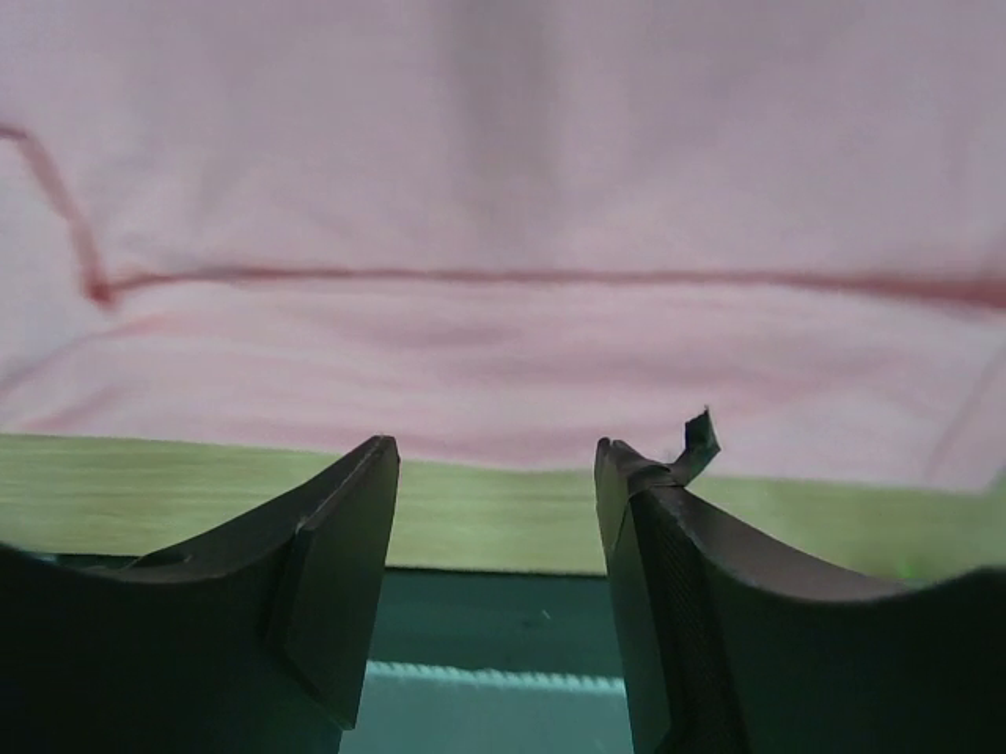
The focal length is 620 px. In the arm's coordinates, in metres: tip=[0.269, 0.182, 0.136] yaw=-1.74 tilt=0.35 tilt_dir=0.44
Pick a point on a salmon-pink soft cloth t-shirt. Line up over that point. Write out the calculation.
Salmon-pink soft cloth t-shirt: at (494, 234)
Spot straight below the gripper: (561, 260)
Error right in the image: about -0.026 m
Error up in the image: about 0.010 m
Image right, in the arm's axes = (cos(yaw), sin(yaw)) = (cos(-1.74), sin(-1.74)) = (-0.168, -0.986)
Image up, in the arm's axes = (-sin(yaw), cos(yaw)) = (0.986, -0.168)
Move = error right * image right + error up * image up = -0.026 * (-0.168, -0.986) + 0.010 * (0.986, -0.168) = (0.014, 0.024) m
Target = tip + move = (0.269, 0.182) + (0.014, 0.024) = (0.283, 0.206) m
Length of the move = sqrt(0.014^2 + 0.024^2) = 0.028 m
Already lined up (within 0.02 m)? 0.028 >= 0.02, so no
